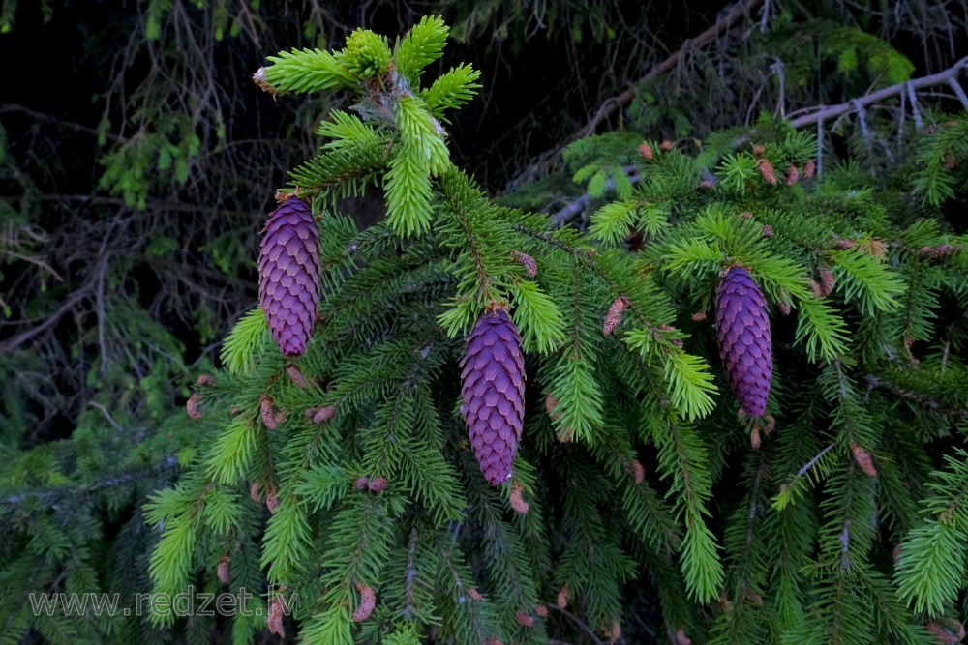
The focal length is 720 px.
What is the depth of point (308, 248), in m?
0.45
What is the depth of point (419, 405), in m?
0.54
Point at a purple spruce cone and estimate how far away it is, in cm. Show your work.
Position in the image: (494, 393)
Endpoints: (492, 311), (494, 483)
Apparent span = √((494 - 492)² + (483 - 311)²) = 172 px
Physical span ≈ 10.3 cm
Distance from the camera = focal length · physical span / apparent span = 720 · 10.3 / 172 = 43.1 cm
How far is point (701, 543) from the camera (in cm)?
53.9
